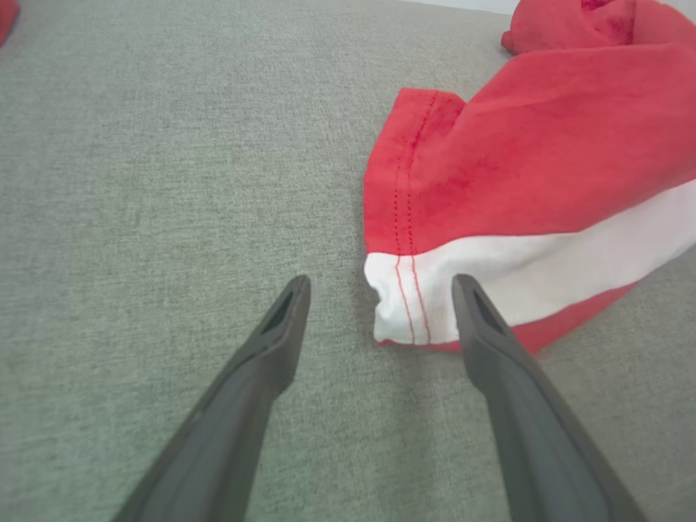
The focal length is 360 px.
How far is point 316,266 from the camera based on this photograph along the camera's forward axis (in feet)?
0.456

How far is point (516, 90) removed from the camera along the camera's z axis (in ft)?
0.524

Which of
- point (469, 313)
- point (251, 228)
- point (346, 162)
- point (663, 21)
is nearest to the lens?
point (469, 313)

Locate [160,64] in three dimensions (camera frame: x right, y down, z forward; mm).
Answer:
(-103, -109, 204)

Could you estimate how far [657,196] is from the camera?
165 mm

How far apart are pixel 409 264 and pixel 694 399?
0.448 ft

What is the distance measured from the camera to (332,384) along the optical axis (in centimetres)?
11.7

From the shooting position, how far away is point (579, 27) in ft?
0.697

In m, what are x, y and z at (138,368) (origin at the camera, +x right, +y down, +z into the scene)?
(-0.066, 0.034, 0.114)

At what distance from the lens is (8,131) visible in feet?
0.531

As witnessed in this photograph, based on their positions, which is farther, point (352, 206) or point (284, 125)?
point (284, 125)

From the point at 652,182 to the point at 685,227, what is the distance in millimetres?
45

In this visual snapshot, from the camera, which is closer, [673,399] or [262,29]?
[673,399]

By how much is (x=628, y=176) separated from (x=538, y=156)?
40mm

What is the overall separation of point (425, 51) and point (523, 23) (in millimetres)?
72

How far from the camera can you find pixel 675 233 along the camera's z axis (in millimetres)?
161

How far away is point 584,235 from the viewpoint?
5.82 inches

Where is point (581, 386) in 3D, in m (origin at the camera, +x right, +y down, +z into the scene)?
(0.091, 0.049, 0.127)

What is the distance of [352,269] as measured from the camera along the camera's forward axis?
0.459ft

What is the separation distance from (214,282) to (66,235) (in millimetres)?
58

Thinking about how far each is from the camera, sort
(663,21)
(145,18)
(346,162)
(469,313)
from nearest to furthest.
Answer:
(469,313) → (346,162) → (663,21) → (145,18)

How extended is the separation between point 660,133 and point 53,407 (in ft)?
0.828

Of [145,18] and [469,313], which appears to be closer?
[469,313]
